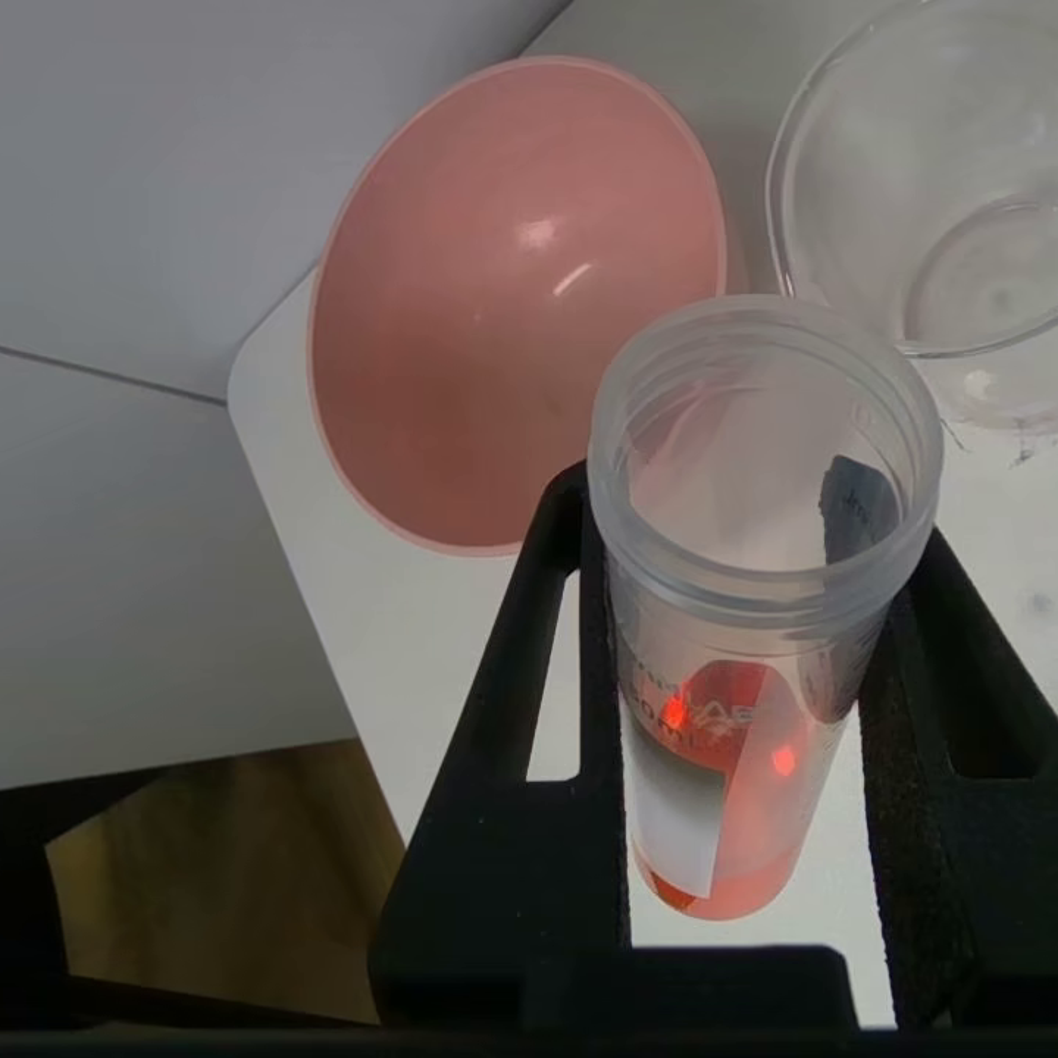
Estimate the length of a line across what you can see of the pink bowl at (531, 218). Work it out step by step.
Real span ~ 15.0 cm
Edge pixels: (343, 478), (655, 93)
Apparent span = sqrt((655 - 343)**2 + (478 - 93)**2) = 496 px
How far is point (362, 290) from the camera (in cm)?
32.4
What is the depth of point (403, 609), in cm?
38.4
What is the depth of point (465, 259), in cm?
33.9
